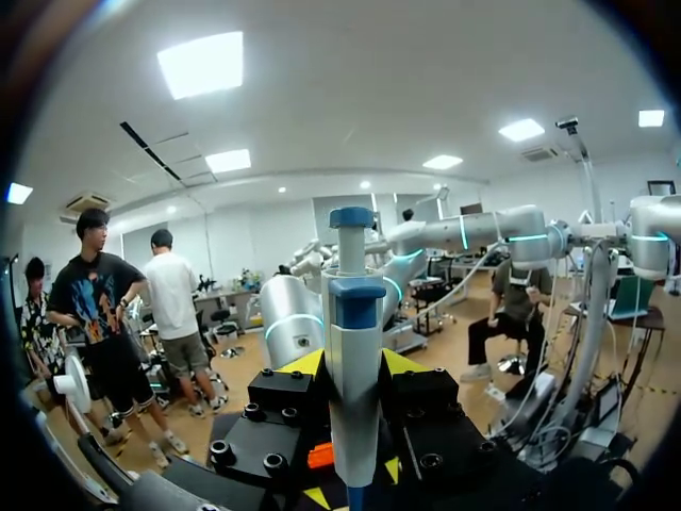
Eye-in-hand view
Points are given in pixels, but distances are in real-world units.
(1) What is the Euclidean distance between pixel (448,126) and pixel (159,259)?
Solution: approximately 3.41 m
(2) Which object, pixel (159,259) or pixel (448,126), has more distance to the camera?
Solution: pixel (448,126)
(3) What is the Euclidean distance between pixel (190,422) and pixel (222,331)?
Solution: approximately 1.51 m
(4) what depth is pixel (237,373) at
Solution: approximately 2.17 m
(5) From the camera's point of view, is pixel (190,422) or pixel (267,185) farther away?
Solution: pixel (267,185)
